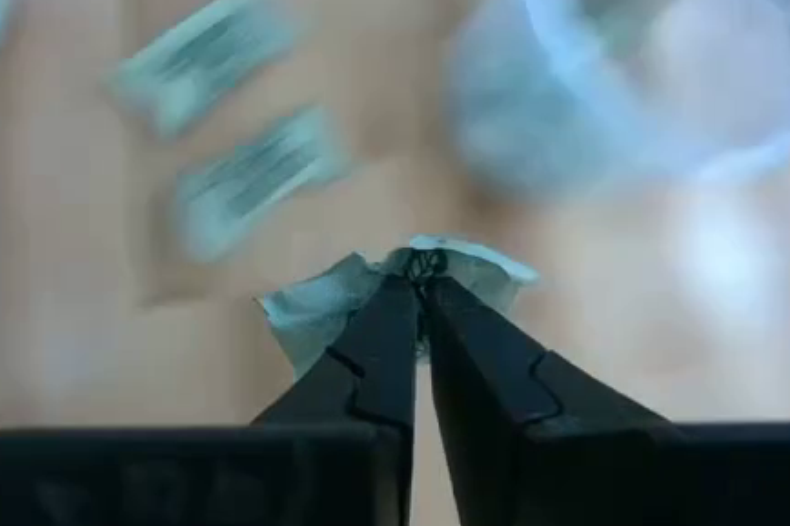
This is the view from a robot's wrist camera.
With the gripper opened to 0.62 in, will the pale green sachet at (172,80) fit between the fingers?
No.
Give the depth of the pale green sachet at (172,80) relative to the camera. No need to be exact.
19 cm.
